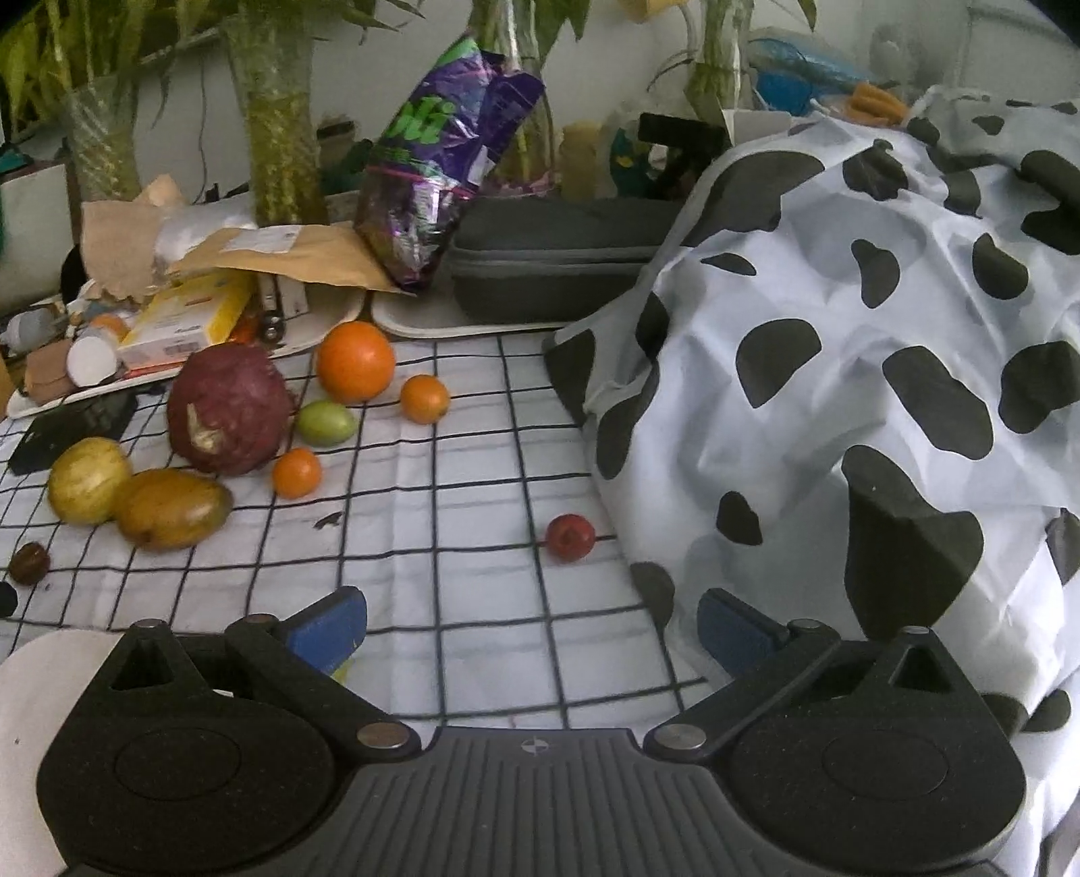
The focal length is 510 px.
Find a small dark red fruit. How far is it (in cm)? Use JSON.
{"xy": [572, 537], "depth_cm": 22.3}
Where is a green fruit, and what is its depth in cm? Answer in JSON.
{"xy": [324, 424], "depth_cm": 26.8}
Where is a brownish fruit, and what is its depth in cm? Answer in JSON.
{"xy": [167, 510], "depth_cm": 20.9}
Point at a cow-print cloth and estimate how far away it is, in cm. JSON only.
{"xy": [827, 412], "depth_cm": 20.6}
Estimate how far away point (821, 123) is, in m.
0.23
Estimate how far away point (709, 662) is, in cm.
18.8
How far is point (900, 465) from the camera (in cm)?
16.3
